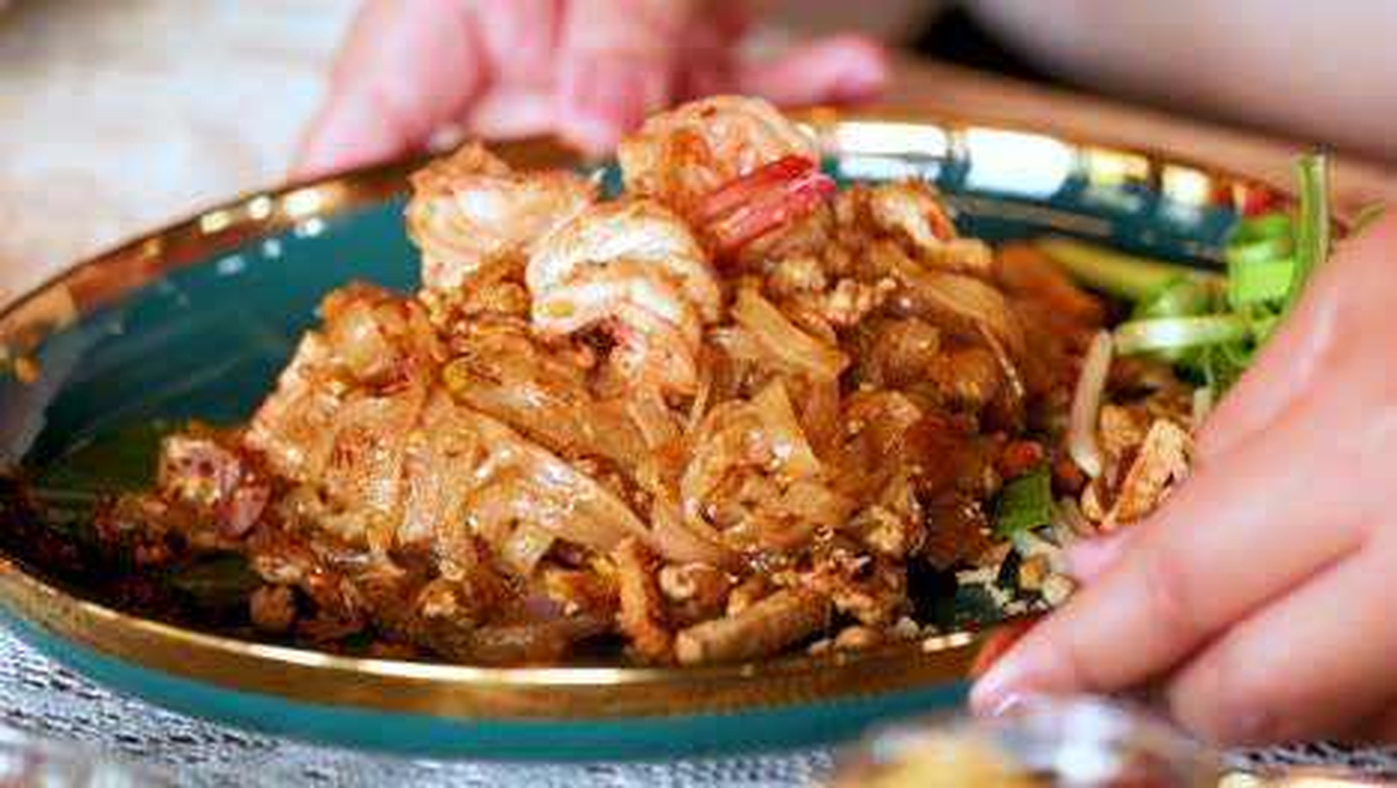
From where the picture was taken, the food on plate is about fifty-two centimetres away.
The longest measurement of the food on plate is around eighteen centimetres.
